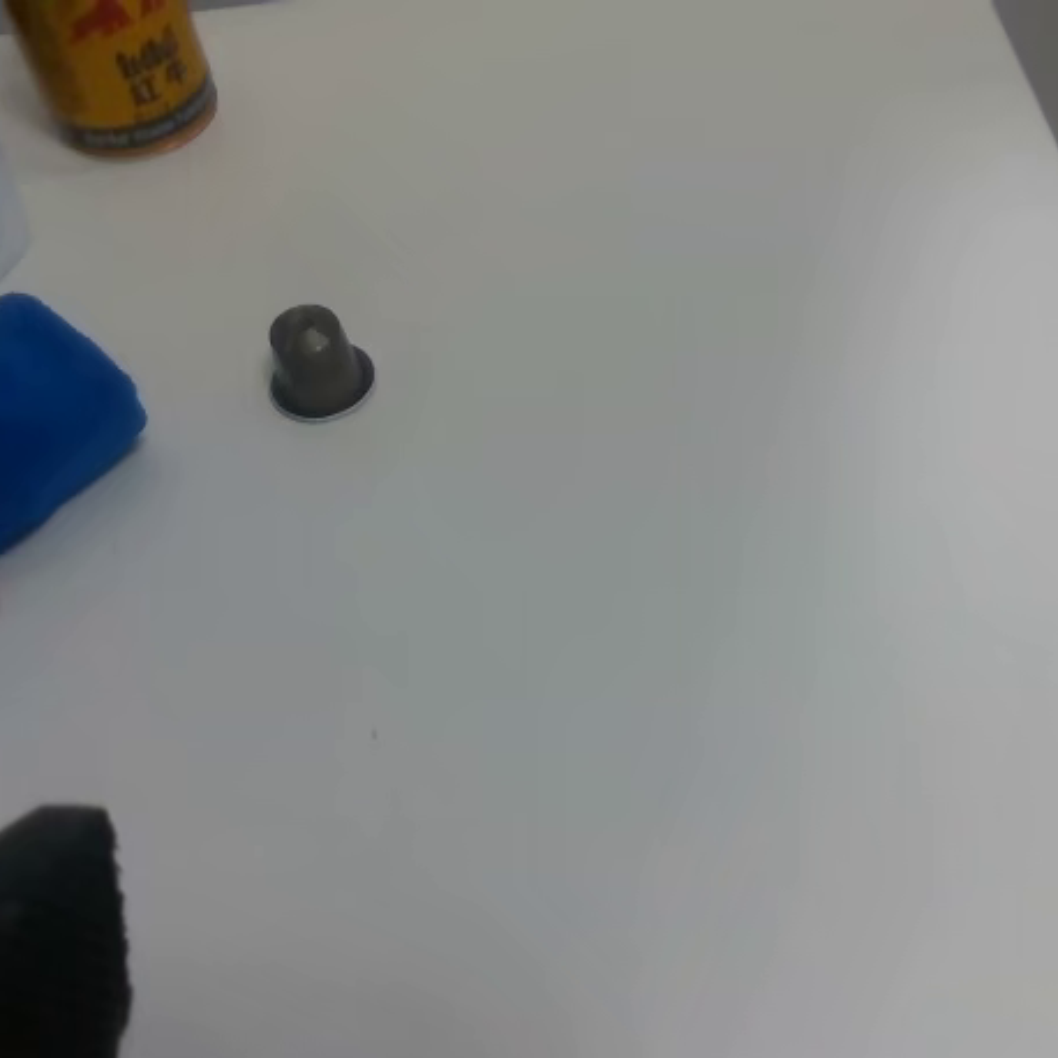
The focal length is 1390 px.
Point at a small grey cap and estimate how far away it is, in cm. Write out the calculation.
Pixel: (324, 375)
Edge pixels: (322, 308), (322, 421)
Apparent size = 421 - 308 = 113 px
Real size ≈ 3.7 cm
Distance = focal length · real size / apparent size = 1390 · 3.7 / 113 = 45.5 cm
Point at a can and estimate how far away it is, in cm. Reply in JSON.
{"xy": [118, 68], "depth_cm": 52.2}
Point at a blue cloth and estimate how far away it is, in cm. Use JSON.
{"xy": [12, 414], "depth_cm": 41.9}
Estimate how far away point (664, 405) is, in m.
0.461
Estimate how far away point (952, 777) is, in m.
0.373
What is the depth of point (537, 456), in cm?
45.0
